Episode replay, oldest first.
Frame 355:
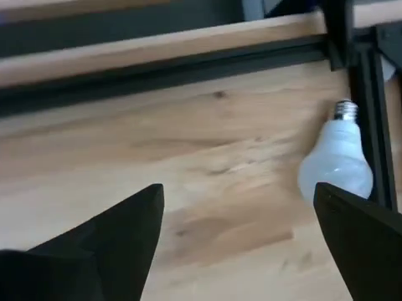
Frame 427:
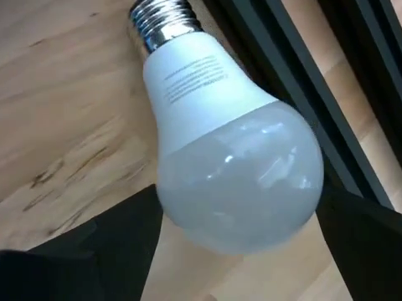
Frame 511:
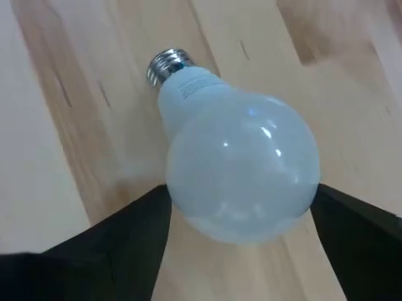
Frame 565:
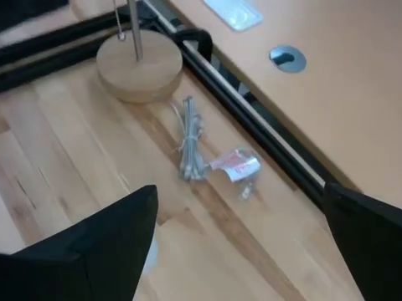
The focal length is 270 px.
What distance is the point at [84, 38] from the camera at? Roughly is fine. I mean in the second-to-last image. 6 in
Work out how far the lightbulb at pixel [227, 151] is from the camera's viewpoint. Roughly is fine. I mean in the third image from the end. 3 in
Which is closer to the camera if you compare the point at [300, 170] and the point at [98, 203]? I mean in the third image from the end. The point at [300, 170]
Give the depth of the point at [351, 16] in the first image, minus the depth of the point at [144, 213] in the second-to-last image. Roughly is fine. 5 in
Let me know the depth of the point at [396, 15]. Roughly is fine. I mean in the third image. 6 in
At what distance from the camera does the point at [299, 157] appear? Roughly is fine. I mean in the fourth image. 17 in
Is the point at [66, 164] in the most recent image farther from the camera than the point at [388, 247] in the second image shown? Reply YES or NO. YES
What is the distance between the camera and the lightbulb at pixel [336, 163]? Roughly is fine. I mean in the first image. 8 in
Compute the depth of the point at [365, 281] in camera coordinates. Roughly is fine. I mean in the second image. 3 in
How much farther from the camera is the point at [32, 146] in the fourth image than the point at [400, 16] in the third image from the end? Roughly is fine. 11 in
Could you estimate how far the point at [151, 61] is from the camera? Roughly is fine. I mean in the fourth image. 19 in
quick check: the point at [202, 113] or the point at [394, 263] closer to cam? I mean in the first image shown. The point at [394, 263]
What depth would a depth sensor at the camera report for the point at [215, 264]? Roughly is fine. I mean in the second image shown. 6 in
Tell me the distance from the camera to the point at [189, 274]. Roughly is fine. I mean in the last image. 14 in
